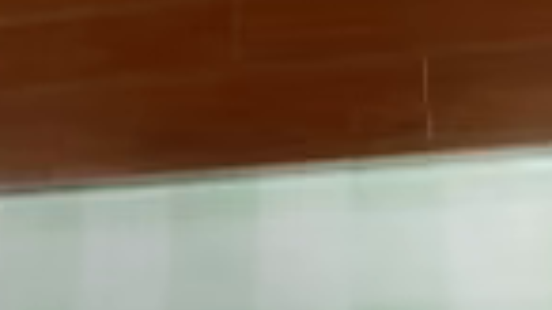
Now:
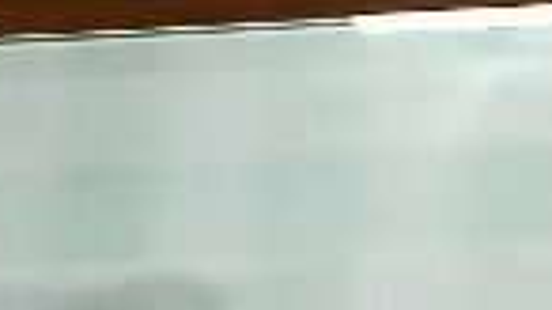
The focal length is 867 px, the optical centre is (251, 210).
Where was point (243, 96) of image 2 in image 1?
[545, 218]
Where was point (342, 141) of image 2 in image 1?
out of view
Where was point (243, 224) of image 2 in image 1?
out of view
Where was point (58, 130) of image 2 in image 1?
[357, 254]
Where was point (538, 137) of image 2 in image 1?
out of view
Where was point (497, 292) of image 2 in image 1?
out of view
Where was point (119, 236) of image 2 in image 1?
out of view
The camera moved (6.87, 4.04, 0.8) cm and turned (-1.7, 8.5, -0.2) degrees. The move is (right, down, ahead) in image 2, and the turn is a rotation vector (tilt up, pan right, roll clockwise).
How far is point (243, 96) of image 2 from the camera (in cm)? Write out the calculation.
Match in image 1: (545, 218)
Lens distortion: small
Corrected for the turn = (545, 218) rotated by (1.7, -8.5, 0.2) degrees = (408, 193)
Shift in x = 408 − 243 = 165 px
Pixels from centre = 408 − 251 = 157 px
Depth = (focal length × move right − pixels from centre × move ahead) / shift = (867 × 6.87 − 157 × 0.8) / 165 = (5956.29 − 125.6) / 165 = 5830.69 / 165 = 35.3 cm
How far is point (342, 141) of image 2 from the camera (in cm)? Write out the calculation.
Match in image 1: out of view, so can't triangulate
Estimated depth ≈ 35.0 cm
